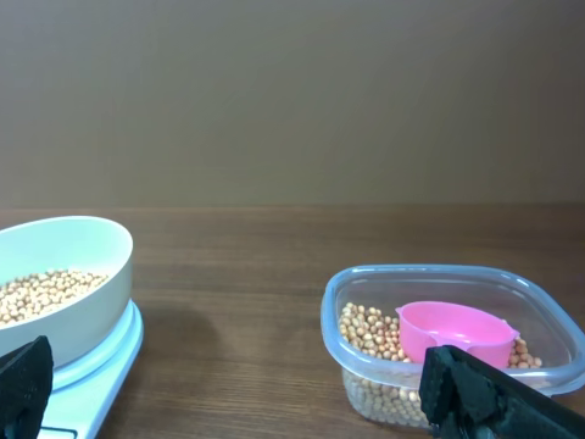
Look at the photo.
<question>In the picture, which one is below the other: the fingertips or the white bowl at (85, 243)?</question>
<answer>The fingertips.</answer>
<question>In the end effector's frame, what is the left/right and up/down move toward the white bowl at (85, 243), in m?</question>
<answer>Left: 0.159 m and down: 0.114 m.</answer>
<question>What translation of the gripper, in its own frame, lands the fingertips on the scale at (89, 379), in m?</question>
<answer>Left: 0.120 m, down: 0.168 m and forward: 0.152 m.</answer>
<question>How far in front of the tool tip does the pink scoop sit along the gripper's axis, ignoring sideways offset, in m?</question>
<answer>~0.176 m.</answer>
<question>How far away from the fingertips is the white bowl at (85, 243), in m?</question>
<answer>~0.338 m.</answer>
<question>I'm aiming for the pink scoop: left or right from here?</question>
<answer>Right.</answer>
